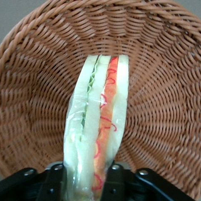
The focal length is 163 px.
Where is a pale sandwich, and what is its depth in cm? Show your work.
Location: (95, 138)
Edge pixels: (65, 123), (123, 131)
Size in pixels = √((123 - 65)² + (131 - 123)²) = 59 px
Real size ≈ 5.0 cm
Depth = focal length × real size / size in pixels = 163 × 5.0 / 59 = 13.8 cm
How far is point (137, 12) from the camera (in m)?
0.162
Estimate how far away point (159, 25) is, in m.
0.171
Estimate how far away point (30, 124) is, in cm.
22.8
